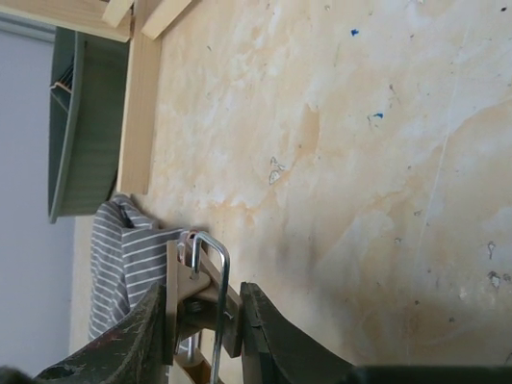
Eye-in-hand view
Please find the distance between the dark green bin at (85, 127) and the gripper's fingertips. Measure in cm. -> 28.6
